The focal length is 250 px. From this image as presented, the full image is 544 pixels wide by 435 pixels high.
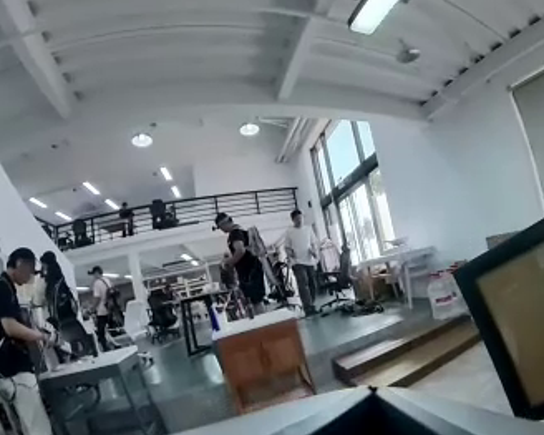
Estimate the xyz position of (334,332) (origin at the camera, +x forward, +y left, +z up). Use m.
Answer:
(2.441, -0.609, -1.230)

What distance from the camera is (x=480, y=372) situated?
1.12 m

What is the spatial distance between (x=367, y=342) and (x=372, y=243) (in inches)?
109.99

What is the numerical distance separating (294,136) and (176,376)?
17.608 ft

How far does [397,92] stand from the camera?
2.51 meters

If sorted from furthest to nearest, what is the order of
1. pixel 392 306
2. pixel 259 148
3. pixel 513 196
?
pixel 259 148, pixel 392 306, pixel 513 196

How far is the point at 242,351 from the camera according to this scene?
1.58m

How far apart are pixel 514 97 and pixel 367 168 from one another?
9.528ft

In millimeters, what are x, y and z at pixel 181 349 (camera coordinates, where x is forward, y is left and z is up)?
(3524, 1440, -1841)

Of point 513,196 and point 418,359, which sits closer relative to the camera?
point 418,359

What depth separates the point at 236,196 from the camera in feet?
20.48

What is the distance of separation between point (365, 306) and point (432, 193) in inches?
69.96

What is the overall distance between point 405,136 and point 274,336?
3106 mm

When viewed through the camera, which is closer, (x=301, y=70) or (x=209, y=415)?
(x=209, y=415)

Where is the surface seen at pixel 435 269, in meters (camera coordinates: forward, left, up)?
(2.618, -2.010, -0.613)

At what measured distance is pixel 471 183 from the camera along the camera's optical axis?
2.21 metres

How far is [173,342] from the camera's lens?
13.998ft

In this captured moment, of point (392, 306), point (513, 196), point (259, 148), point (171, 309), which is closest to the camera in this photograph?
point (513, 196)

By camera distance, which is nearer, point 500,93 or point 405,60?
point 405,60

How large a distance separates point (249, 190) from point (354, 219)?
2656 mm

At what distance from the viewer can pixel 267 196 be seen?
613.9 centimetres

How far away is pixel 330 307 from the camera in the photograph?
3.90m

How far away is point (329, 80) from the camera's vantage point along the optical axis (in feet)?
7.74
